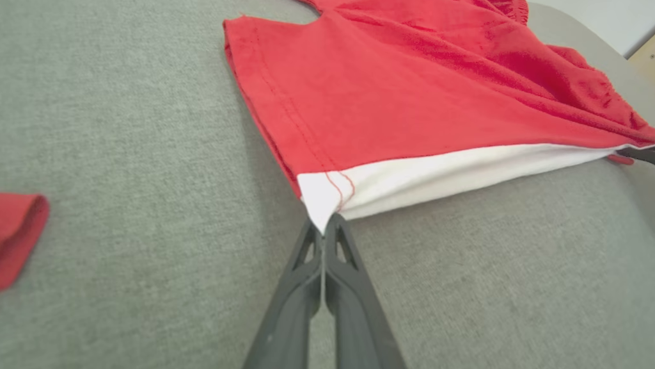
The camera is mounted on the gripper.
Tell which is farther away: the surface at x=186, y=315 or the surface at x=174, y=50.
The surface at x=174, y=50.
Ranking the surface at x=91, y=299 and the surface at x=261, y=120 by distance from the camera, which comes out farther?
The surface at x=261, y=120.
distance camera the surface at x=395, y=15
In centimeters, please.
Approximately 24.3 cm.
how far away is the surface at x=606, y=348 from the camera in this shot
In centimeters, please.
Approximately 15.7 cm.
